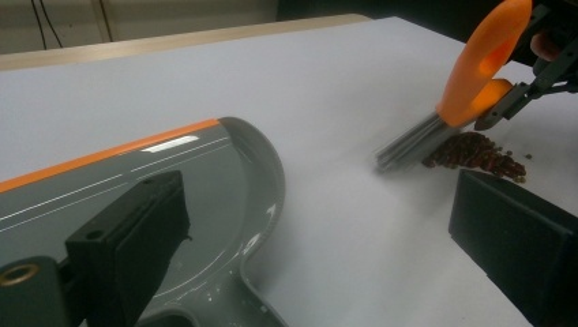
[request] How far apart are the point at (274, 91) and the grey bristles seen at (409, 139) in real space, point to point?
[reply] 15.2 centimeters.
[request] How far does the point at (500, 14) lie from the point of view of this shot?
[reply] 13.2 centimeters.
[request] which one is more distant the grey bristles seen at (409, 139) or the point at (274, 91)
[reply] The point at (274, 91).
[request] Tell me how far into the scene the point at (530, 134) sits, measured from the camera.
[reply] 32.2 centimeters.
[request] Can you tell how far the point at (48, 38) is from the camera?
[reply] 110.9 centimeters.
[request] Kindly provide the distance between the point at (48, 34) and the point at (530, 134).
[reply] 147.3 centimeters.
